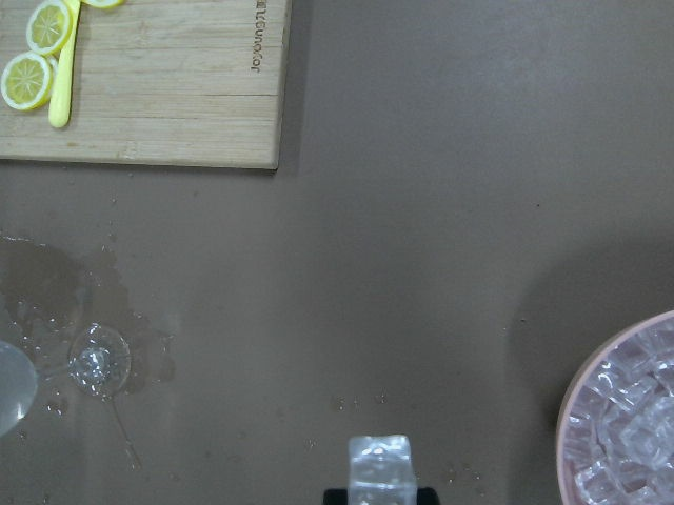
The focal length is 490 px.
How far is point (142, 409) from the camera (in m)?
0.465
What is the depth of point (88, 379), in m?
0.479
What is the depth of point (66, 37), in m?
0.475
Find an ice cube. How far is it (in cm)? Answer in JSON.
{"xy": [380, 463], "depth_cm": 14.4}
